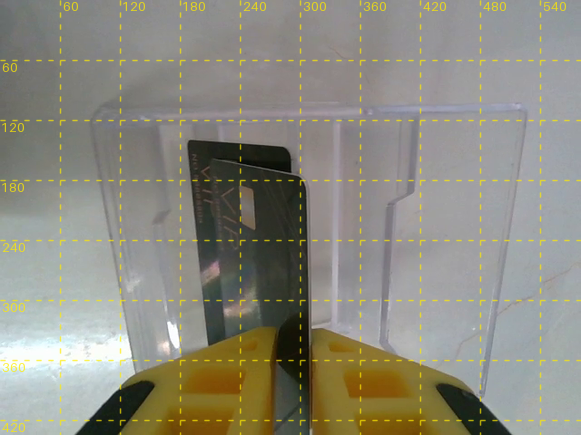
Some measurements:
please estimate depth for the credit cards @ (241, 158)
Around 3.9 inches.

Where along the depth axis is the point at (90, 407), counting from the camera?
Roughly 5.6 inches.

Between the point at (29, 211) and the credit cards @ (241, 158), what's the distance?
Somewhere around 3.0 inches.

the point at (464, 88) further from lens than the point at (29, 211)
yep

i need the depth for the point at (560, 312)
Roughly 9.7 inches from the viewpoint.

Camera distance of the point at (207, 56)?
That's 4.9 inches.

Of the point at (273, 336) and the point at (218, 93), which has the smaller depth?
The point at (273, 336) is closest.

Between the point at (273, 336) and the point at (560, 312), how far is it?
They're about 10.0 inches apart.

